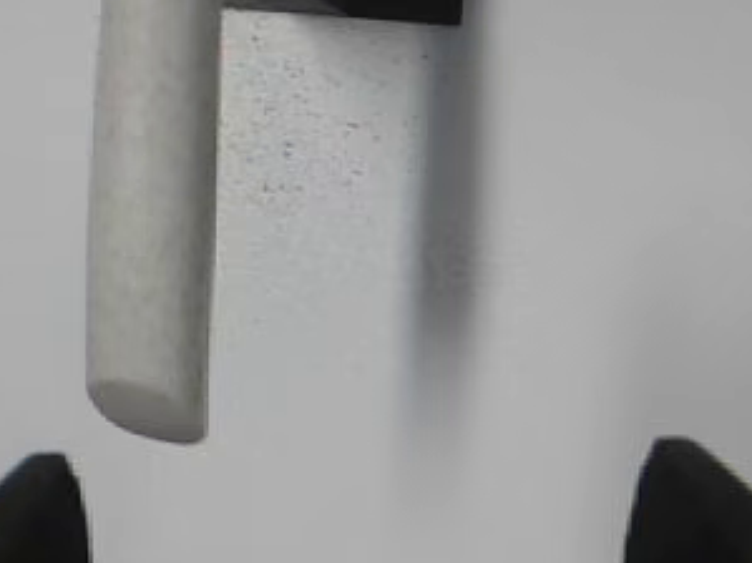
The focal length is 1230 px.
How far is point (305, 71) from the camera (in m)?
0.340
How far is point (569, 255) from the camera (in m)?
0.336
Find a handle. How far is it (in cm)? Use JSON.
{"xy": [152, 197], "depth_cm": 20.0}
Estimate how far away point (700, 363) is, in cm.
33.5
